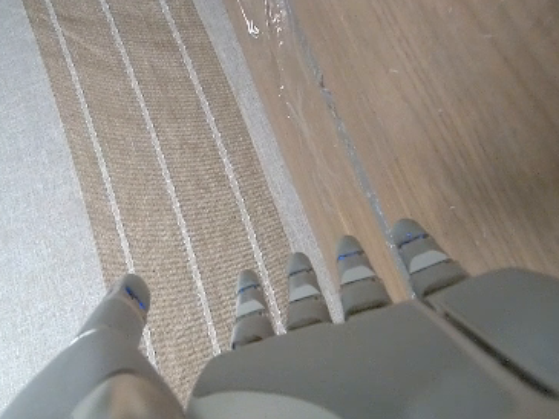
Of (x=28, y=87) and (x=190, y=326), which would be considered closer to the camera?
(x=190, y=326)

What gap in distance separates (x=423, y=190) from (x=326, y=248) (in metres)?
0.28

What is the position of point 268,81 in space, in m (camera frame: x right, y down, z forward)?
(-0.022, -0.171, 0.527)

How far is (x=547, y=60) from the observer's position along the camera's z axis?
14.6 centimetres

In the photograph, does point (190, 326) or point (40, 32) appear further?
point (40, 32)

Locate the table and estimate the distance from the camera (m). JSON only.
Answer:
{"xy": [504, 123], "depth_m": 0.171}

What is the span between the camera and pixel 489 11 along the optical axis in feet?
0.53

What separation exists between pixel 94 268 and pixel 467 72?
0.54 metres

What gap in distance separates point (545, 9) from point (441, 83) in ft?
0.19

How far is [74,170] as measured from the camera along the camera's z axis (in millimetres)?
557

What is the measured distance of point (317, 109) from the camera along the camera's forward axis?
378 millimetres

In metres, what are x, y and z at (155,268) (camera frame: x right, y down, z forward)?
(-0.206, 0.089, 0.528)

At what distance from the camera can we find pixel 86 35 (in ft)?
2.05

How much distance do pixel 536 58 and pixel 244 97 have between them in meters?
0.51

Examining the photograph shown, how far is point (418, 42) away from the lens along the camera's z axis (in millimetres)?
205

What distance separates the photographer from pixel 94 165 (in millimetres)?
562

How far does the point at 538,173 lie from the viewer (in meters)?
0.16

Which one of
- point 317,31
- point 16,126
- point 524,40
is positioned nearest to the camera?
point 524,40

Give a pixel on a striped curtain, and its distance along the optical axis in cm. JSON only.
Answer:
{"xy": [104, 153], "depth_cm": 56.8}
